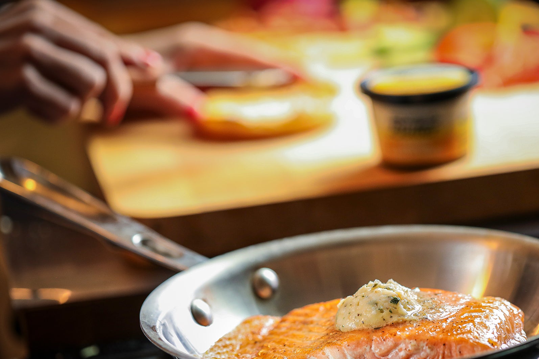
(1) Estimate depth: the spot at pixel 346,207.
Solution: 68.6cm
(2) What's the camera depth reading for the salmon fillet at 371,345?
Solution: 48.3cm
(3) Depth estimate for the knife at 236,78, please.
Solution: 90.4cm
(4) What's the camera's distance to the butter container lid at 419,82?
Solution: 74.0cm
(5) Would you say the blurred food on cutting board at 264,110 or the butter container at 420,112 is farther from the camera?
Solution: the blurred food on cutting board
